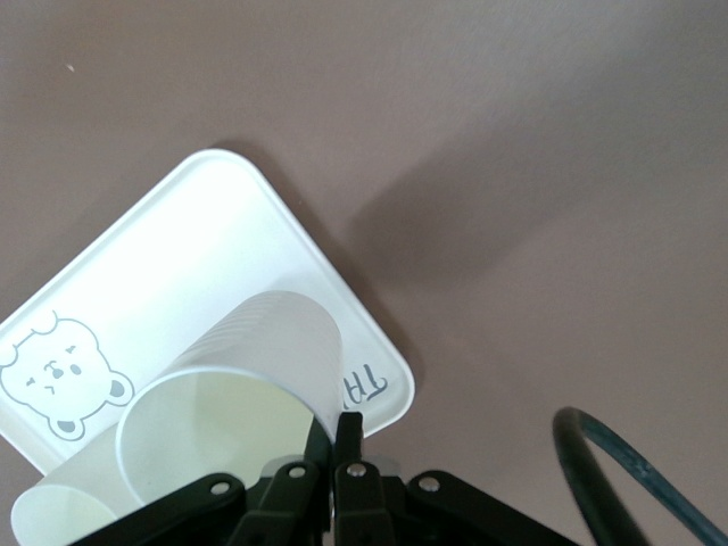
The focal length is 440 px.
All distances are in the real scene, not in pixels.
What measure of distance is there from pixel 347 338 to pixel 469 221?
0.372ft

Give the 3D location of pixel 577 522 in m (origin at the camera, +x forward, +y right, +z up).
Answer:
(0.337, 0.163, -0.192)

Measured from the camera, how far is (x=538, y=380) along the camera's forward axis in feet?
1.000

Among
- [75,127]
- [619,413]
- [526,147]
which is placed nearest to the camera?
[526,147]

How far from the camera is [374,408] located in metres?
0.318

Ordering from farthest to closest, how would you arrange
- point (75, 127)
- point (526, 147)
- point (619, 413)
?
point (619, 413), point (75, 127), point (526, 147)

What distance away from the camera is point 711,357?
0.942 ft

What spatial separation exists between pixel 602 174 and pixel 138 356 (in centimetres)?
33.9

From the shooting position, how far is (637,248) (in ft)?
0.890

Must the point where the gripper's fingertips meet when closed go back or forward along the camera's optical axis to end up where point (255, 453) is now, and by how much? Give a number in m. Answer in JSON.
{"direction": "forward", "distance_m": 0.035}

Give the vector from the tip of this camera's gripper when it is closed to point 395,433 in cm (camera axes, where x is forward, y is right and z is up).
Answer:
(16.6, 3.2, -6.0)

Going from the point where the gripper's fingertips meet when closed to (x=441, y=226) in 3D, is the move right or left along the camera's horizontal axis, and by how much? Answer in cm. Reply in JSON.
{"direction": "right", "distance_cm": 5.9}

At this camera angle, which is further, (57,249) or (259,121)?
(57,249)

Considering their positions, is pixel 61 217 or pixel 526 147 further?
pixel 61 217

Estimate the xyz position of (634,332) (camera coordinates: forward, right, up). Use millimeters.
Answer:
(288, 176, -38)

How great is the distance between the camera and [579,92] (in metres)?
0.249

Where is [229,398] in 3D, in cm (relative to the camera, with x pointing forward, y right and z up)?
(21.0, -6.6, -5.9)

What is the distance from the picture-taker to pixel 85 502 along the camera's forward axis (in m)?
0.223

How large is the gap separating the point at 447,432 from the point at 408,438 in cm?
2.9

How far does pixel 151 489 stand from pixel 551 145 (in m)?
0.263

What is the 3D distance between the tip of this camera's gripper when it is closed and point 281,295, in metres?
0.132

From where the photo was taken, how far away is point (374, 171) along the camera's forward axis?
274 mm

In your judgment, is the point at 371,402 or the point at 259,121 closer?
the point at 259,121

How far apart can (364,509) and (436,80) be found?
9.14 inches

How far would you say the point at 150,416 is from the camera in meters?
0.164

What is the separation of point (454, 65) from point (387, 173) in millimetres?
72

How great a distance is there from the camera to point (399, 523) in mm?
107
